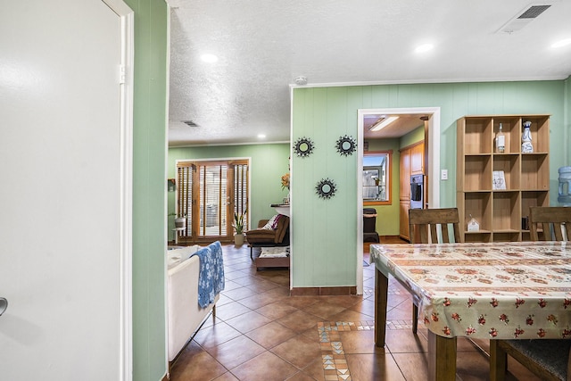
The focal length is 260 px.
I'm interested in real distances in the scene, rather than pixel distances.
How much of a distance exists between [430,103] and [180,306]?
3293 mm

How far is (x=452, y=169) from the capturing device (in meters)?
3.06

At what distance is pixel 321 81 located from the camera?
10.1 ft

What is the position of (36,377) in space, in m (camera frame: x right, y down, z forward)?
(-0.82, 0.62, 0.86)

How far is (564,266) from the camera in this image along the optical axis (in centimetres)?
140

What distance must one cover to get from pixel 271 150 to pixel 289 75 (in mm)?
3998

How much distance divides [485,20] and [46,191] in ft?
9.65

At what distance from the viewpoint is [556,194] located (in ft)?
9.87

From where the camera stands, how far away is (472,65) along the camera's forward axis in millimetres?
2729

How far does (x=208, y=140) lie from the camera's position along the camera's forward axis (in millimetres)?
6527

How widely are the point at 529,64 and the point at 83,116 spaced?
3888mm

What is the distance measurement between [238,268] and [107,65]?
147 inches

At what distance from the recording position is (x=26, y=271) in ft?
2.75

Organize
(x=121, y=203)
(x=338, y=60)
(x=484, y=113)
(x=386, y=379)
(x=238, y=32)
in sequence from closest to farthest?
1. (x=121, y=203)
2. (x=386, y=379)
3. (x=238, y=32)
4. (x=338, y=60)
5. (x=484, y=113)

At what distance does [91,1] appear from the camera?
43.9 inches

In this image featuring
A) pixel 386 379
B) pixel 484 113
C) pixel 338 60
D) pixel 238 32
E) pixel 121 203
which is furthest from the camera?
pixel 484 113

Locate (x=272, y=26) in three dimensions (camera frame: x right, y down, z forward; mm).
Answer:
(-101, -1285, 2057)

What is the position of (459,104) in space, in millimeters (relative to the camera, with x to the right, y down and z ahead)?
(2043, -1003, 3078)

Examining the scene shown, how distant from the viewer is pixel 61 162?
965 mm

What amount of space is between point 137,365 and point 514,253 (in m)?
2.34

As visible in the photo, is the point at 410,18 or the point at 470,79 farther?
the point at 470,79

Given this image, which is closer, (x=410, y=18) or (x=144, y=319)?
(x=144, y=319)

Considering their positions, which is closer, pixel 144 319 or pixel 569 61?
pixel 144 319
